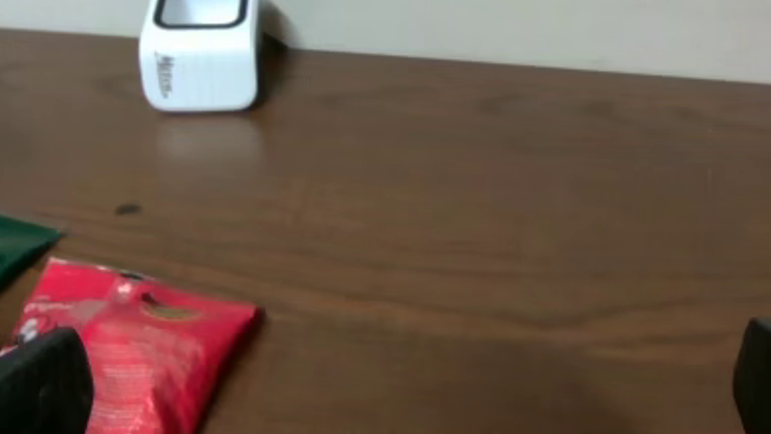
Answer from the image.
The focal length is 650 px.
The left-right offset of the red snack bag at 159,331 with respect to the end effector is 0.10 m left.
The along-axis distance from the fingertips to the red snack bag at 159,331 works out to 0.14 m.
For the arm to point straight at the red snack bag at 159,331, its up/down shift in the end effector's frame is 0.11 m down.
